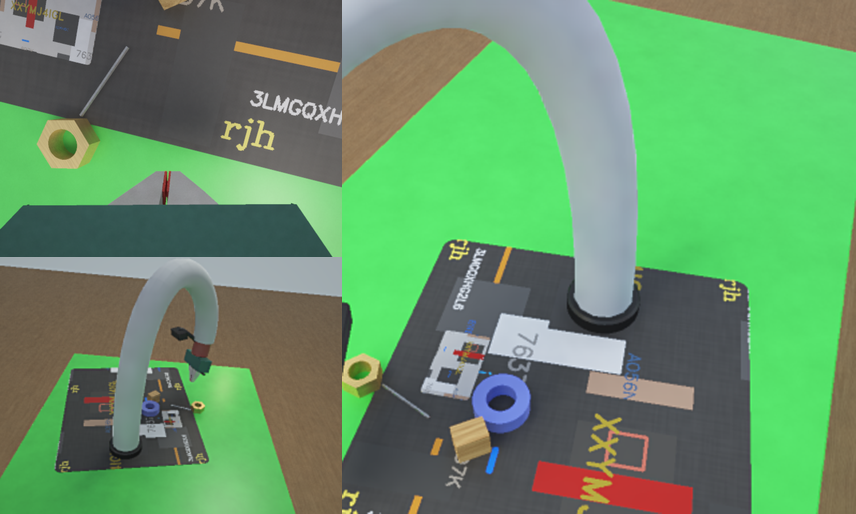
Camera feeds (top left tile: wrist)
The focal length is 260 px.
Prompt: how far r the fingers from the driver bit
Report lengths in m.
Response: 0.102 metres

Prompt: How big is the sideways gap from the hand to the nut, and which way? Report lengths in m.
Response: 0.096 metres left

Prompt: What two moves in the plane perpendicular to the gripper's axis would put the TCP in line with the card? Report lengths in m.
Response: 0.099 metres left, 0.090 metres up

